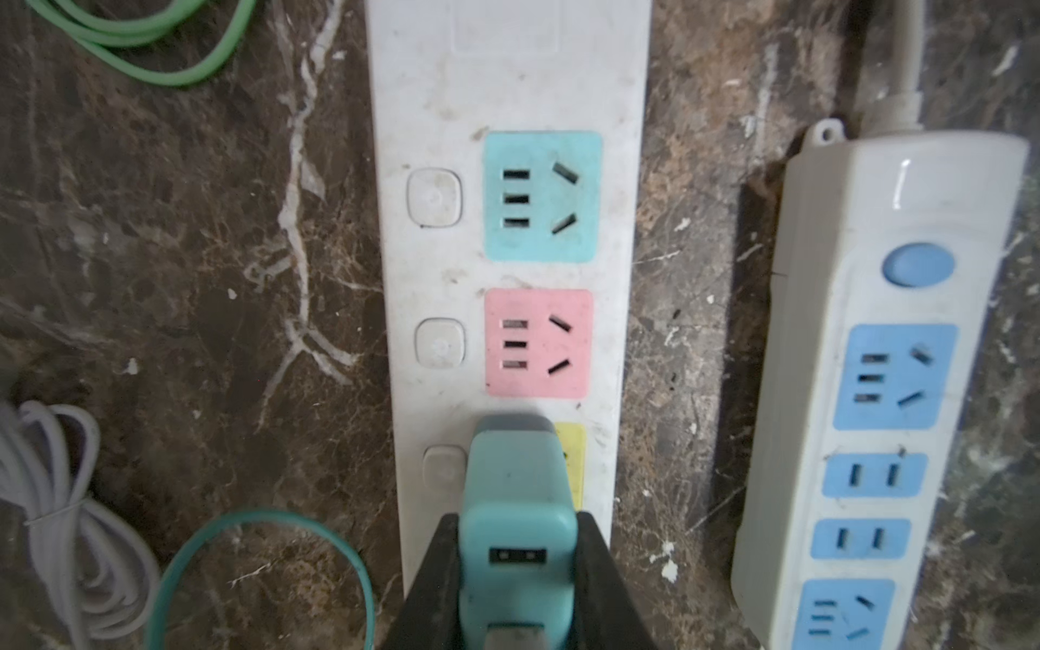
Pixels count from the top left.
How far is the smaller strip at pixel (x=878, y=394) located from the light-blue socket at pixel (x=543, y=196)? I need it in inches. Best guess: 4.9 inches.
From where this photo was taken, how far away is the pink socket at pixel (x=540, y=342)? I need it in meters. About 0.116 meters from the camera.
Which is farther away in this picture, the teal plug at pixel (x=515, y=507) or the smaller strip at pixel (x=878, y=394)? The farther one is the smaller strip.
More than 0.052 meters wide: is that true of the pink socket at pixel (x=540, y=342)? no
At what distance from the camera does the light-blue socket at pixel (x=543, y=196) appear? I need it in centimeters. I'd estimate 10.7 centimeters.
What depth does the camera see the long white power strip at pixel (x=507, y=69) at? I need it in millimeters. The depth is 100 millimeters.
